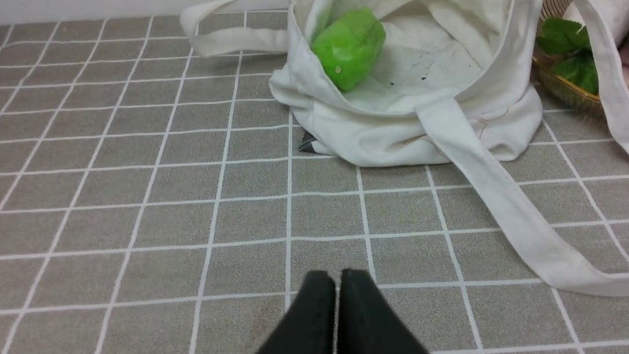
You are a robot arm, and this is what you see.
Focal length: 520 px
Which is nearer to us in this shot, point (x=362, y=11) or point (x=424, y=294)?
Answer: point (x=424, y=294)
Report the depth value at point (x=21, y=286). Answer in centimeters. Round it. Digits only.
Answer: 28
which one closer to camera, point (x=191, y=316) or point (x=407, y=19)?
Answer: point (x=191, y=316)
